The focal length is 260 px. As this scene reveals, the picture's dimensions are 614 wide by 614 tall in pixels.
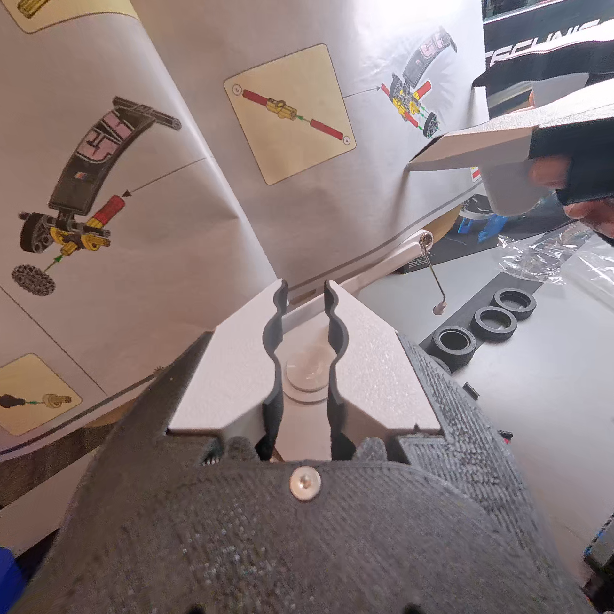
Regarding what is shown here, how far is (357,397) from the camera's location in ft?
0.234

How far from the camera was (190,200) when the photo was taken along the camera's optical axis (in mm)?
124

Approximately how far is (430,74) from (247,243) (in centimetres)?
17.0

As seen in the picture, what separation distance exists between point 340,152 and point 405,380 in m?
0.141

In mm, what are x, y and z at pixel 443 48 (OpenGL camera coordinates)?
(91, 173, -172)

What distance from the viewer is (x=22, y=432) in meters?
0.133

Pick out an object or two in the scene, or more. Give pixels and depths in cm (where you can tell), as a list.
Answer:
- open instruction booklet (206, 53): 12.3 cm
- white holder (382, 262): 17.4 cm
- thin wire page clip (439, 308)

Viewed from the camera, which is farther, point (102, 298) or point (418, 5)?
point (418, 5)

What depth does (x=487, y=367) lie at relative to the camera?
27.9 cm

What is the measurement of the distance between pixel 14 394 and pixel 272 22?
0.225m

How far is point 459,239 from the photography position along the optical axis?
1.245 feet

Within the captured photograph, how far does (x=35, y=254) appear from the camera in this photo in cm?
11.3

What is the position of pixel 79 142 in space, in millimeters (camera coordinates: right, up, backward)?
(-94, 68, -106)

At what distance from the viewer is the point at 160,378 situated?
0.076 m

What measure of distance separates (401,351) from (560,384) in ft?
0.920

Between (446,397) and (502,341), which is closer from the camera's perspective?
(446,397)

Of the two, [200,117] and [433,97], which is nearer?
[200,117]

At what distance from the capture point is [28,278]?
115 millimetres
